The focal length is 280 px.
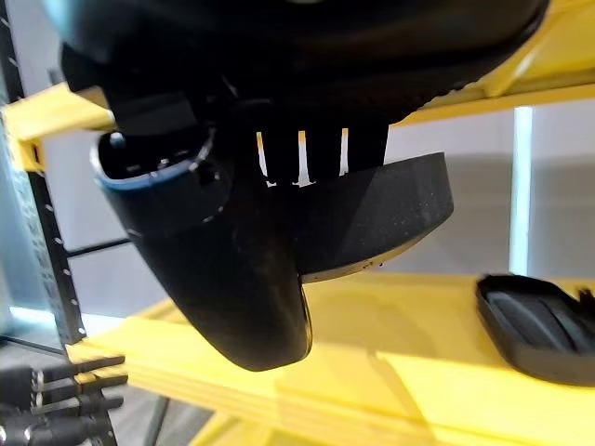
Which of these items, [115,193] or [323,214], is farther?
[323,214]

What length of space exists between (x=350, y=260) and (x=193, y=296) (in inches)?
1.70

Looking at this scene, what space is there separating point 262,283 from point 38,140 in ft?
2.228

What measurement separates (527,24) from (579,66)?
0.483m

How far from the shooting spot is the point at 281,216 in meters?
0.072

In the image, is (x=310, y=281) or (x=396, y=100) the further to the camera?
(x=310, y=281)

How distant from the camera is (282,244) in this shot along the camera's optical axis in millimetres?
70

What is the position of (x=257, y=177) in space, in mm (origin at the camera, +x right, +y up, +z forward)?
(-9, 13, 65)

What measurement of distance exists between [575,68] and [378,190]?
0.487m

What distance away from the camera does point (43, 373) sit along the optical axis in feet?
0.975

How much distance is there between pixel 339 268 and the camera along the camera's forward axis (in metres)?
0.081

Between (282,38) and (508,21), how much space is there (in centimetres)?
3.5

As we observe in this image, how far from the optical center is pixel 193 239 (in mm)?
56

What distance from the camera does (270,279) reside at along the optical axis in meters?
0.067

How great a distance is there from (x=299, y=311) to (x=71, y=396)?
0.361 m

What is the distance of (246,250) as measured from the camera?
0.061 m

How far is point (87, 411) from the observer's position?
0.297 m

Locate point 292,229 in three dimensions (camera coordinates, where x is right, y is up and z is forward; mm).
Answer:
(-1, 1, 78)

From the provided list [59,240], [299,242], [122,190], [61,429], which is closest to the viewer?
[122,190]

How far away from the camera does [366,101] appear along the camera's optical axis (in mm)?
60

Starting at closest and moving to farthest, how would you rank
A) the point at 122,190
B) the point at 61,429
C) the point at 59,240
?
the point at 122,190
the point at 61,429
the point at 59,240

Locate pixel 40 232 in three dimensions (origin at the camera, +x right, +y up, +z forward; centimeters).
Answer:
(-49.3, -0.2, 54.0)

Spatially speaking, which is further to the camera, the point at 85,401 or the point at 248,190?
the point at 85,401
